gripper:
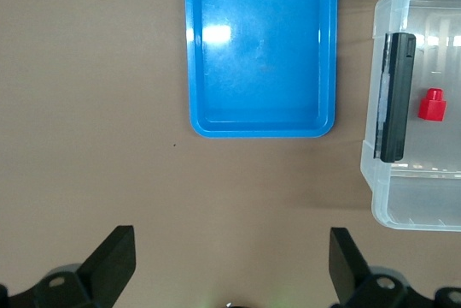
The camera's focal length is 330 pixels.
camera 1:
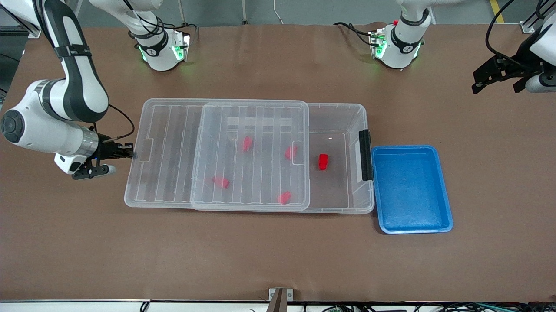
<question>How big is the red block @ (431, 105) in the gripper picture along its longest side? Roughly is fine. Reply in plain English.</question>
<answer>Somewhere around 6 centimeters.</answer>
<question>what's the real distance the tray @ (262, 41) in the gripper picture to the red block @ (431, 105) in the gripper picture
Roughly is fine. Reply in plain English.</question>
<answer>About 32 centimeters apart.</answer>
